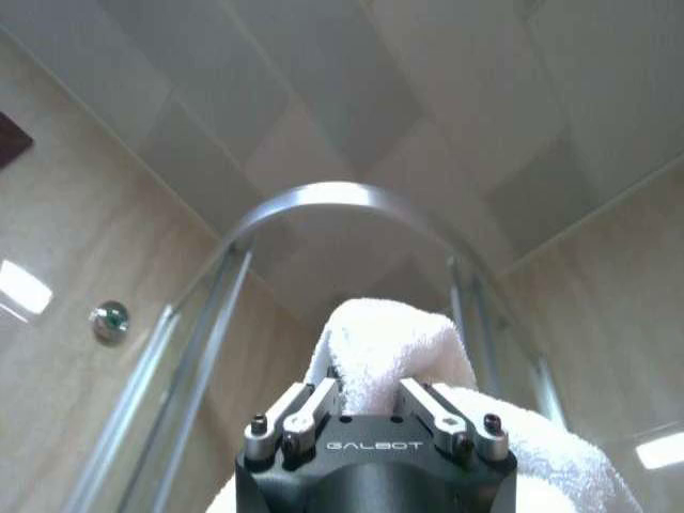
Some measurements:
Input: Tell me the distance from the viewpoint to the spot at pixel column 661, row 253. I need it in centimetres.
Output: 102.7 cm.
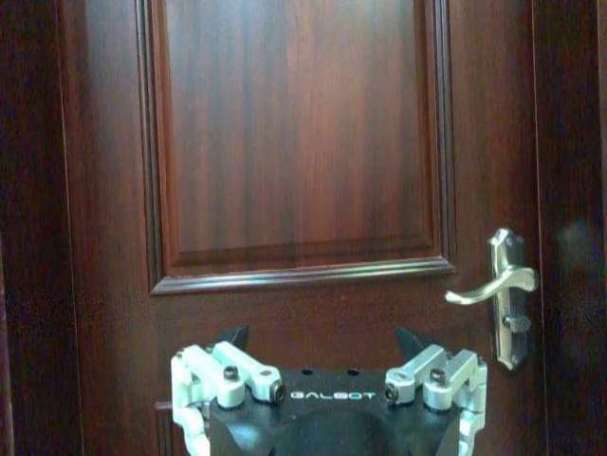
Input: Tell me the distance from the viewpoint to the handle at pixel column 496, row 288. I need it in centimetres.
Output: 38.2 cm.
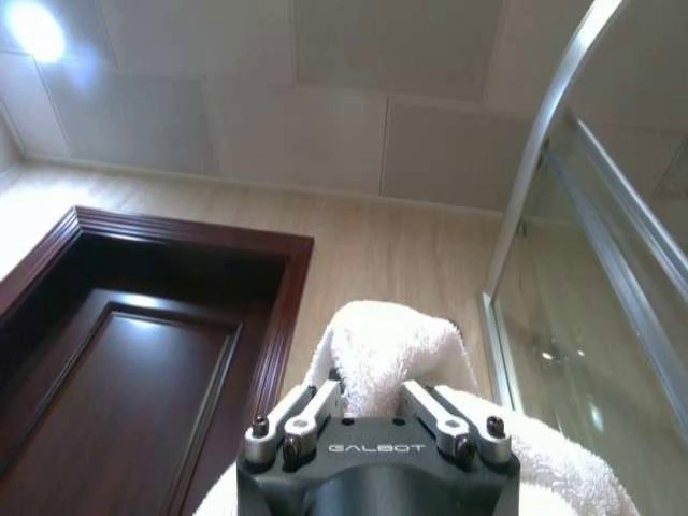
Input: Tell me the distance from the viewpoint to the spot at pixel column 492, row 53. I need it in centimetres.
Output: 101.6 cm.
